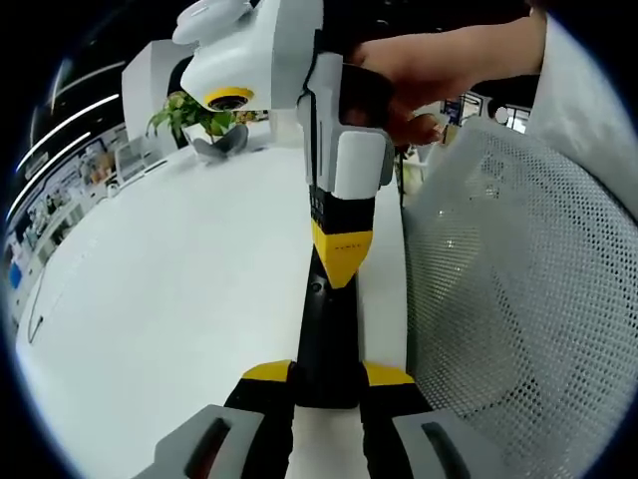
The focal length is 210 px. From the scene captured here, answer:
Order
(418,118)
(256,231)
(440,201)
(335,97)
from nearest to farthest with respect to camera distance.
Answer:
(335,97) < (418,118) < (440,201) < (256,231)

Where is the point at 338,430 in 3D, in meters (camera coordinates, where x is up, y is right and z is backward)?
(-0.101, 0.005, -0.092)

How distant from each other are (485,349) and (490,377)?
0.065 ft

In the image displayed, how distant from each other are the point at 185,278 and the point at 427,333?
0.763 feet

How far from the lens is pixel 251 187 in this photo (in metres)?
0.33

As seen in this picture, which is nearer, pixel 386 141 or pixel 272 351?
pixel 386 141

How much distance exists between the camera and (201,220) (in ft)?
0.85

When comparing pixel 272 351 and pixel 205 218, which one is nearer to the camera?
pixel 272 351

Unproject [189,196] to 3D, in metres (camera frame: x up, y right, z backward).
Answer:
(0.116, -0.268, -0.327)

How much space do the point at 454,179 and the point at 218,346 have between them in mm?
262

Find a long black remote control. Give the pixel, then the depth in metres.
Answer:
(324, 325), 0.134 metres

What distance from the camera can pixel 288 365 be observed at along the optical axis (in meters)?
0.10

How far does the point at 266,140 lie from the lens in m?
0.63

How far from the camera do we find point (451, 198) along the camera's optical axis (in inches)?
7.12

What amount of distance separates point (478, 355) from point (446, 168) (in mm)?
191

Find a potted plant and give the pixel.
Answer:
(189, 115)

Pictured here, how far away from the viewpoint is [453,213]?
174 millimetres

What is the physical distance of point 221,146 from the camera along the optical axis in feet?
1.69

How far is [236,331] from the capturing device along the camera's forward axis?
0.14 m
